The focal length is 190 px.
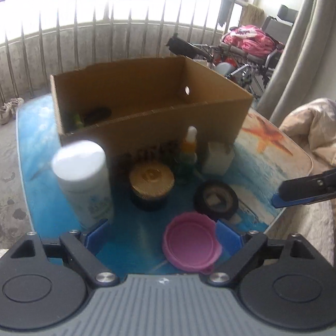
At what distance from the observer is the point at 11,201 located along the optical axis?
2.196 ft

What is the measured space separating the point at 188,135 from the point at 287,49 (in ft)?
3.857

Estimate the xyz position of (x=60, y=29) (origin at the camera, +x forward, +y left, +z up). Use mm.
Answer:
(1041, 828, 1104)

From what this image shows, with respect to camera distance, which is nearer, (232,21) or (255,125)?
(255,125)

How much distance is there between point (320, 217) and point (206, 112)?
0.317 meters

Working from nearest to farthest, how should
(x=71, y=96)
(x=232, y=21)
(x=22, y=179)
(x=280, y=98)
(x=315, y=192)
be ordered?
(x=315, y=192) < (x=22, y=179) < (x=71, y=96) < (x=280, y=98) < (x=232, y=21)

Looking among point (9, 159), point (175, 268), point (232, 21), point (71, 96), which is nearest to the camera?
point (175, 268)

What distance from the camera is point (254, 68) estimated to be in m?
1.066

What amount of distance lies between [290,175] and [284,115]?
915mm

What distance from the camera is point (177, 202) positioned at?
0.868ft

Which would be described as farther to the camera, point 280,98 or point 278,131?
point 280,98

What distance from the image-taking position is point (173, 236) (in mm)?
216

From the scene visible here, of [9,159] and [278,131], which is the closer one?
[278,131]

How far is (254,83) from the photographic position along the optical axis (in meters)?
1.342

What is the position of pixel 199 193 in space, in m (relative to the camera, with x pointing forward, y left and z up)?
(0.264, -0.044, -0.036)

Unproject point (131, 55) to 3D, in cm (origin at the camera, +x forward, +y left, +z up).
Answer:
(149.9, 31.9, 100.7)

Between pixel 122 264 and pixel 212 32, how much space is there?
2.094 metres

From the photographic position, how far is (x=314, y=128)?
0.441 m

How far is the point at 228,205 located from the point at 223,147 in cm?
8.8

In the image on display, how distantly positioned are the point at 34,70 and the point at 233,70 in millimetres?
1537

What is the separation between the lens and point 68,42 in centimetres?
115.9

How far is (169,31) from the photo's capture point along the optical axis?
1.433 meters

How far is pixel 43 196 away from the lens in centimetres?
23.6
